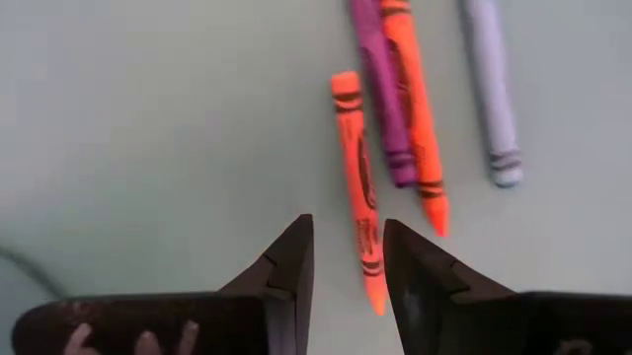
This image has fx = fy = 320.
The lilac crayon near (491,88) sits 0.06m from the gripper's fingertips.
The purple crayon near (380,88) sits 0.05m from the gripper's fingertips.
